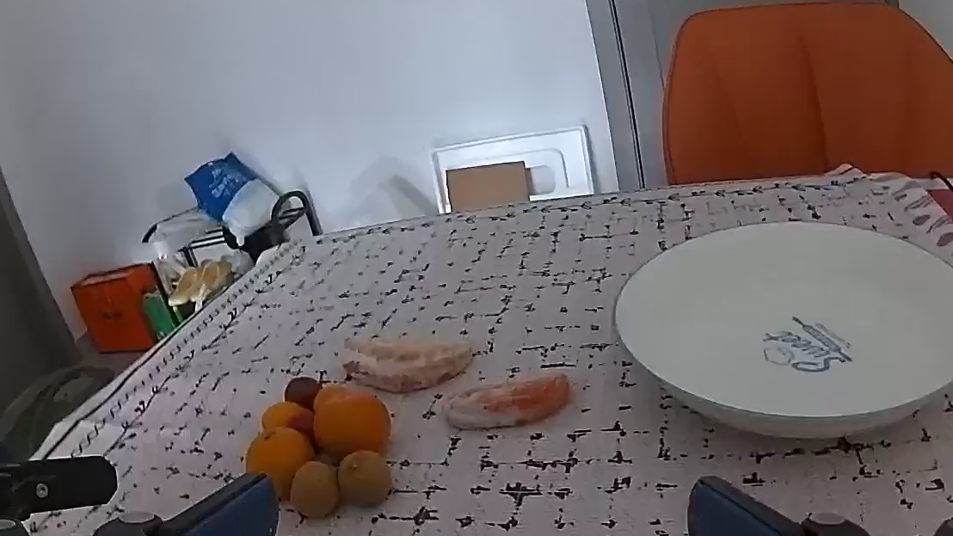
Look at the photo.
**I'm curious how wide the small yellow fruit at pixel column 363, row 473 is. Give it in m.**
0.026

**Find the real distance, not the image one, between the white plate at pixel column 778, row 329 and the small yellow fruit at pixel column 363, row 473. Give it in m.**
0.240

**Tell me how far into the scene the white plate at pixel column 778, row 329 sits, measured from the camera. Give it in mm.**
341

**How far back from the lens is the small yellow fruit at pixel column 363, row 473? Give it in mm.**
295

